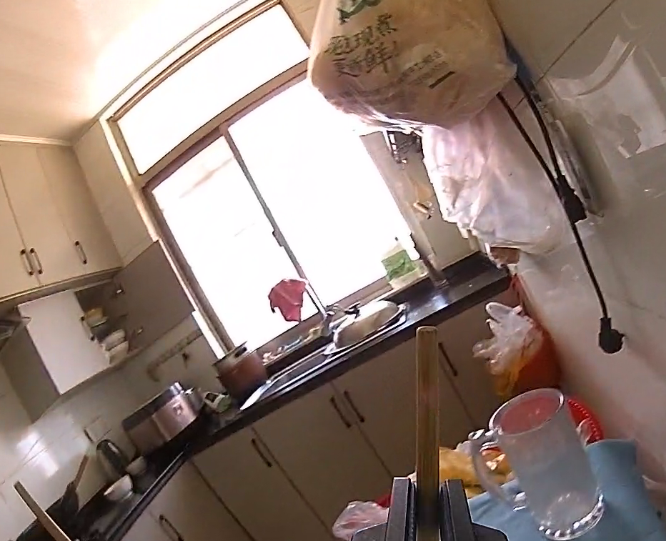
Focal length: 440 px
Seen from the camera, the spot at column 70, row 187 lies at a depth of 2.08 m.
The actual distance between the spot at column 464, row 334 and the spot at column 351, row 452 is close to 0.60 m.
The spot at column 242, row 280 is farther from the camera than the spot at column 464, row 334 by 0.83 m.
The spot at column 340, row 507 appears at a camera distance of 1.54 m.
